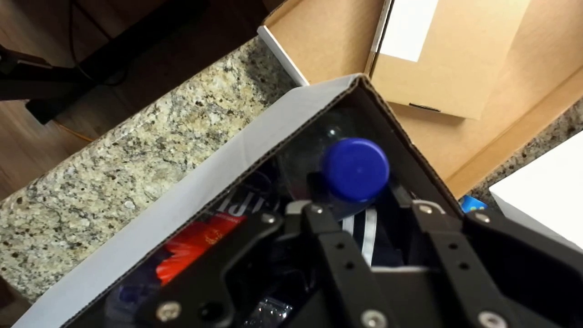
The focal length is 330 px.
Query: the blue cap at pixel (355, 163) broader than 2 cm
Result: yep
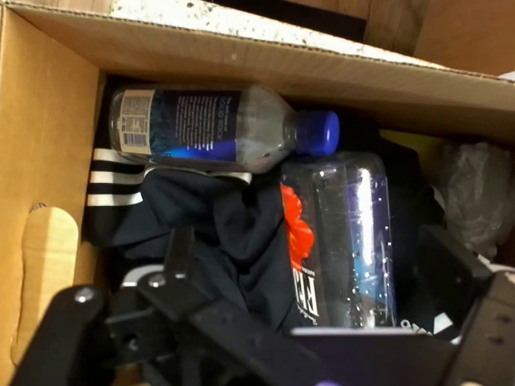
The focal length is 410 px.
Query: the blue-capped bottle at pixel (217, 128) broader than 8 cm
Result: nope
